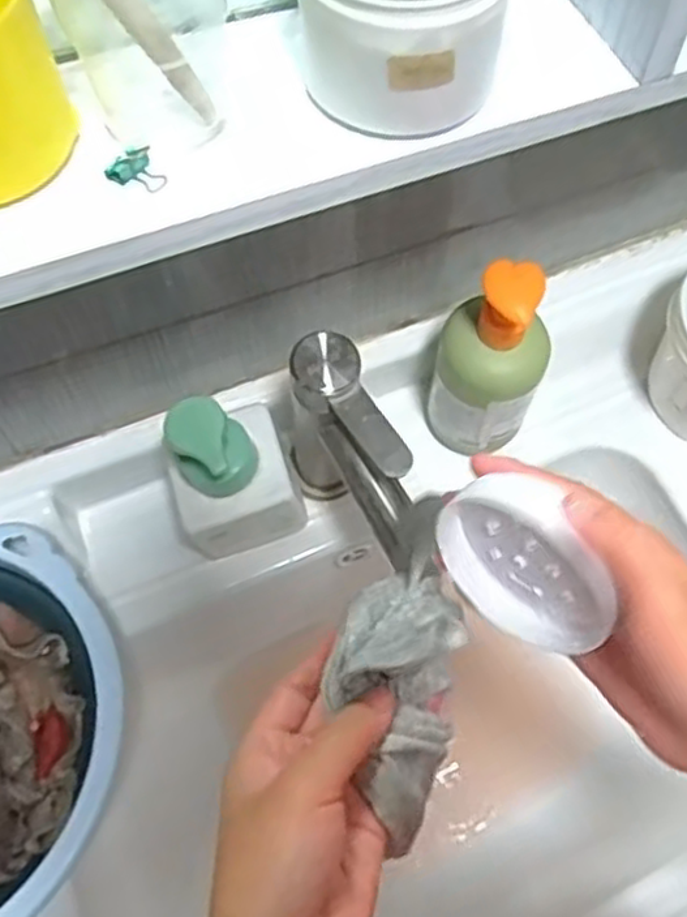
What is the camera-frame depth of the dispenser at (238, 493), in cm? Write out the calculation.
Edge pixels: (195, 397), (251, 549)
Actual size across the view ≈ 10.4 cm
Size in pixels = sqrt((251 - 195)^2 + (549 - 397)^2) = 162 px
Focal length ≈ 850 px
Distance = focal length * actual size / size in pixels = 850 * 10.4 / 162 = 54.6 cm
